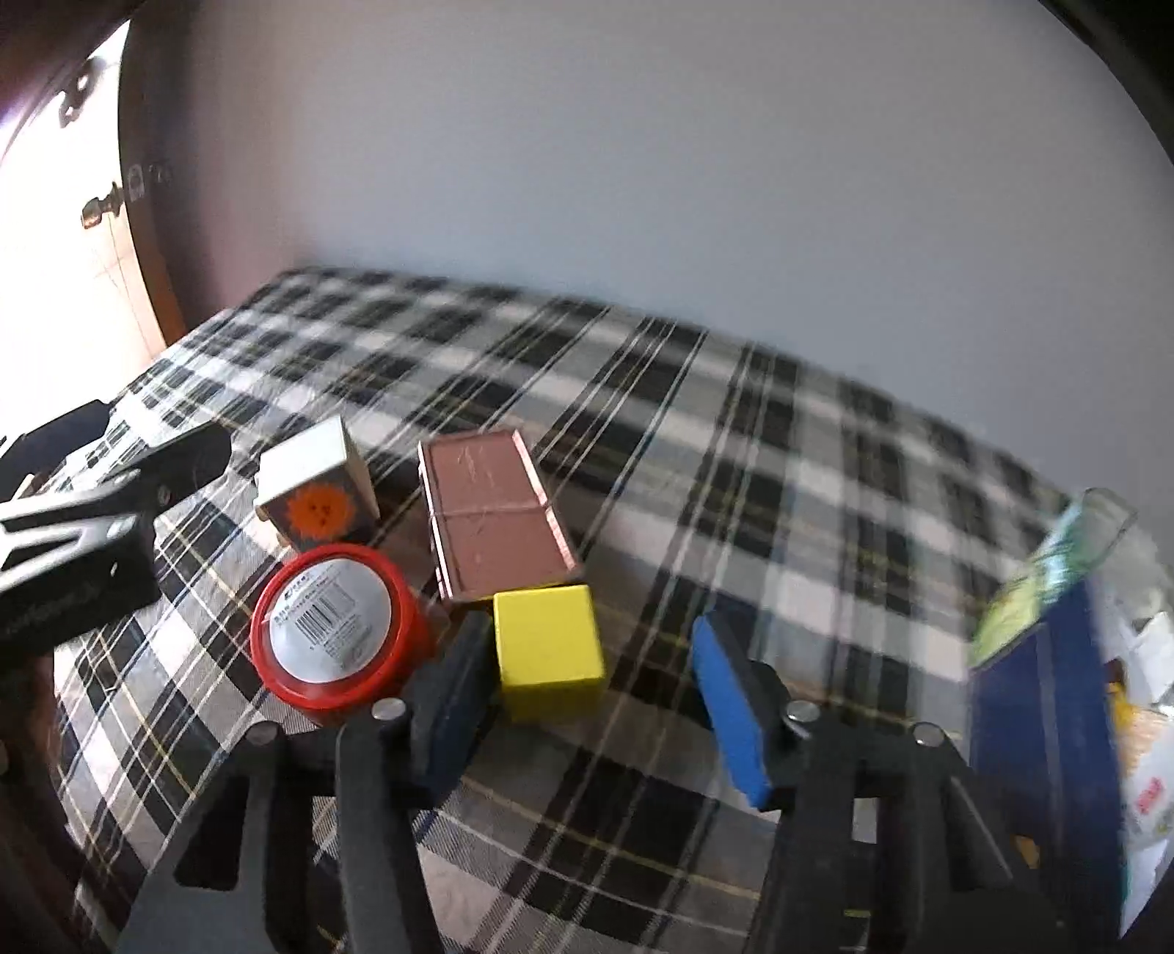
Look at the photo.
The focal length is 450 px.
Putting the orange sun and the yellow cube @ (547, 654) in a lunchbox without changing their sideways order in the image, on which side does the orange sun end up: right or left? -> Left.
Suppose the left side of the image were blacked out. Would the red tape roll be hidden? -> Yes.
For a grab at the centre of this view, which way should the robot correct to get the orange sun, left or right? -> Left.
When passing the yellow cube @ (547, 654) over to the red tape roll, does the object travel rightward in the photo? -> No.
